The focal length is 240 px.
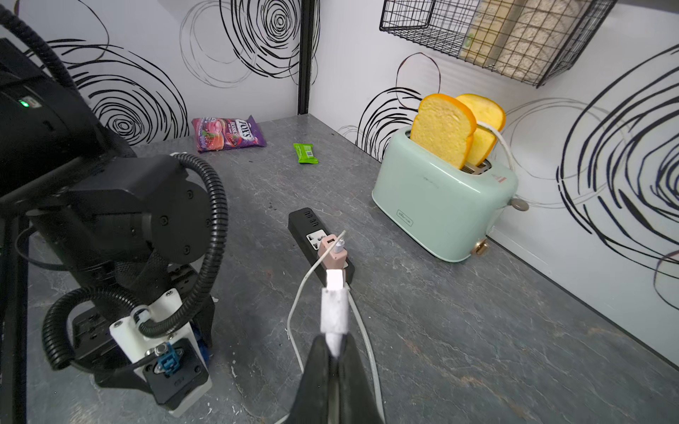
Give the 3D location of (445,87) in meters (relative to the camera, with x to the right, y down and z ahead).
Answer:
(0.253, -0.259, 0.531)

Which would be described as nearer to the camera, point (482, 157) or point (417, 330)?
point (417, 330)

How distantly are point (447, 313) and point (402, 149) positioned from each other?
268 millimetres

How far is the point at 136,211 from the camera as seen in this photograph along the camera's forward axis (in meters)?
0.147

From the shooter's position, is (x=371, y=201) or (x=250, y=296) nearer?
(x=250, y=296)

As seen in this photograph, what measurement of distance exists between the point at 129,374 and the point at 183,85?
26.01 inches

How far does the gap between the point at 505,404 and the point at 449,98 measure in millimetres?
398

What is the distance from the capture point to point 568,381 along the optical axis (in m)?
0.336

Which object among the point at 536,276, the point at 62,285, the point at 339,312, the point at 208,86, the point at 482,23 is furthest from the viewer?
the point at 208,86

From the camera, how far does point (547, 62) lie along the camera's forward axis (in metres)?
0.271

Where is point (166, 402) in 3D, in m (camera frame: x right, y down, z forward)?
(-0.117, 0.125, 0.166)

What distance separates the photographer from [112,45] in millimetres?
515

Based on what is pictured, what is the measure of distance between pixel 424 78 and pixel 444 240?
36.9cm

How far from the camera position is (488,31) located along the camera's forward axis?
0.981ft

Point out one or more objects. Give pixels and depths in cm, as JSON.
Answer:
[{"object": "pink adapter", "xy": [333, 255], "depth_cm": 33.4}]

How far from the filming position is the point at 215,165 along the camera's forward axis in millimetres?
567

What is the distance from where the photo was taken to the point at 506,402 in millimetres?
307

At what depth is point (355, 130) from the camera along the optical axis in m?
0.766
